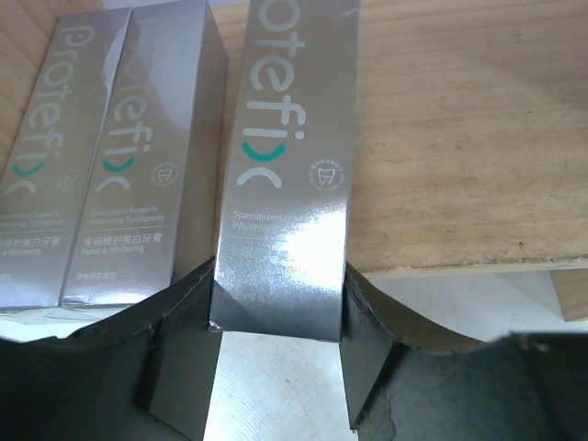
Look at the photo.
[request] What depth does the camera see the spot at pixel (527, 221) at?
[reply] The estimated depth of the spot at pixel (527, 221) from the camera is 16.7 centimeters.
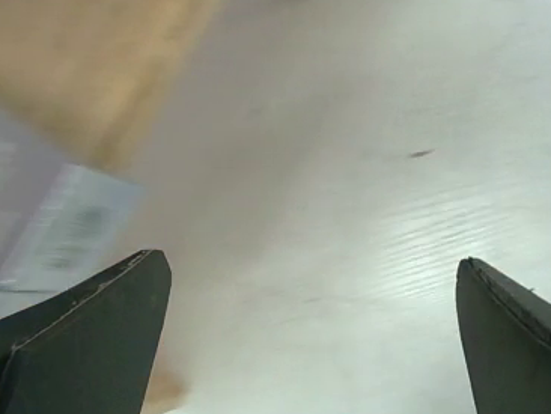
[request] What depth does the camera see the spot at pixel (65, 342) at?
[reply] The estimated depth of the spot at pixel (65, 342) from the camera is 9.8 centimeters.
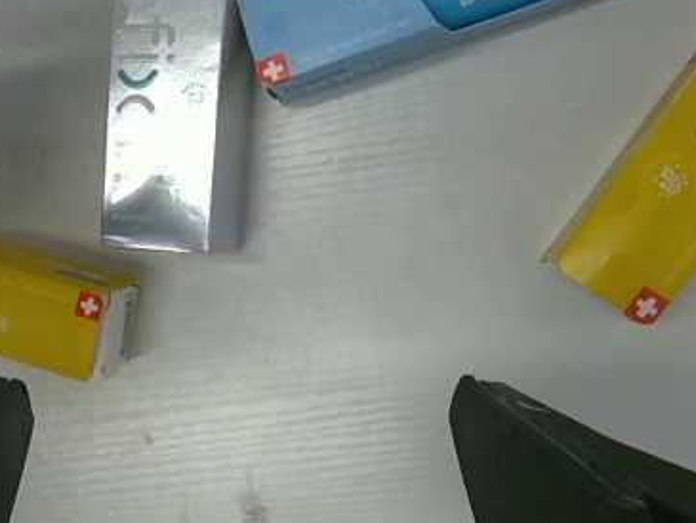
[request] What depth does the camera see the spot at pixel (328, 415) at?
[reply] The estimated depth of the spot at pixel (328, 415) from the camera is 29.8 centimeters.
